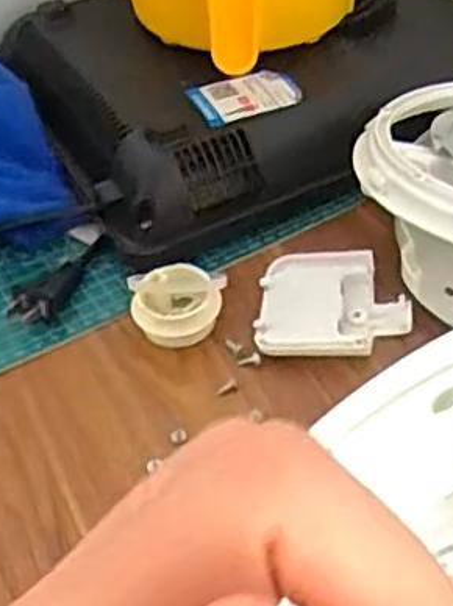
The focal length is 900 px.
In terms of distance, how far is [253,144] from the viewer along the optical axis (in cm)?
54.2

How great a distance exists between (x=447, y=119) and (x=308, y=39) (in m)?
0.111

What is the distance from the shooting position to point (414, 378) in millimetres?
247

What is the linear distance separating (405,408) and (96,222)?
334mm

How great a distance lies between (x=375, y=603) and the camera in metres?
0.127

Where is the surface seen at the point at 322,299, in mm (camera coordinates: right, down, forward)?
(54, -2, 504)

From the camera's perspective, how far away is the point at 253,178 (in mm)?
549

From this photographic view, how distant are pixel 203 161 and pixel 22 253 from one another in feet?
0.393

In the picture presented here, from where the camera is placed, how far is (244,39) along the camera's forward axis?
0.525 m

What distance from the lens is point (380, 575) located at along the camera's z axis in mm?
128

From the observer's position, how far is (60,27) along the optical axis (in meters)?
0.638

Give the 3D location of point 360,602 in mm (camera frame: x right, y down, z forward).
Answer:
(18, 40, 127)

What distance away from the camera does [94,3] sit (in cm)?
65.2

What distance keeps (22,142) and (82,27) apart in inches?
5.10

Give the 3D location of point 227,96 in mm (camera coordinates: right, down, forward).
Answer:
(0, -129, 552)

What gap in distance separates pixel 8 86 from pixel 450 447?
43.6cm

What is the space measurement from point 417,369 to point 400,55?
406mm

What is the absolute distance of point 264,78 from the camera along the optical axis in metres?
0.564
